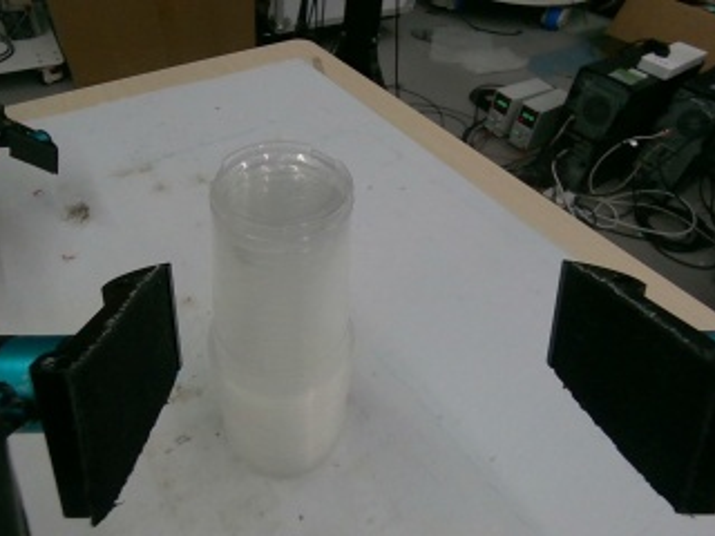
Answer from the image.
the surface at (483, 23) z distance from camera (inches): 99
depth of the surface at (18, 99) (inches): 65
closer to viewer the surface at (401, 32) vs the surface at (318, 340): surface at (318, 340)
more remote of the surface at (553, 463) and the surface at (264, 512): surface at (553, 463)
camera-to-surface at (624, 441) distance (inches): 3
